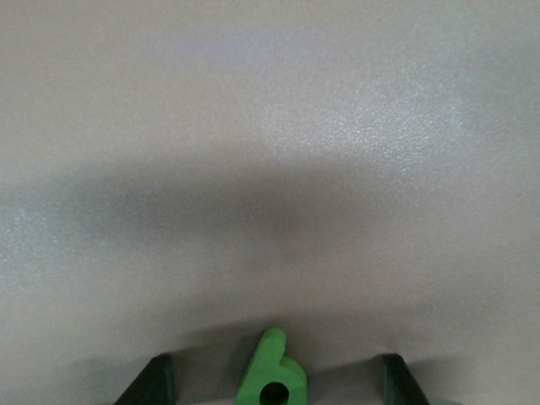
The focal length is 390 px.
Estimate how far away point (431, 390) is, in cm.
14.5
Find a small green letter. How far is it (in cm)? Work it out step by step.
Position in the image: (273, 392)
Edge pixels: (249, 366), (306, 391)
Apparent span = sqrt((306 - 249)^2 + (391 - 366)^2) = 62 px
Real span: about 2.2 cm
Depth = focal length * real span / apparent span = 390 * 2.2 / 62 = 13.8 cm
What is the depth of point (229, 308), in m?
0.14
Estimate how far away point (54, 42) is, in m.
0.13
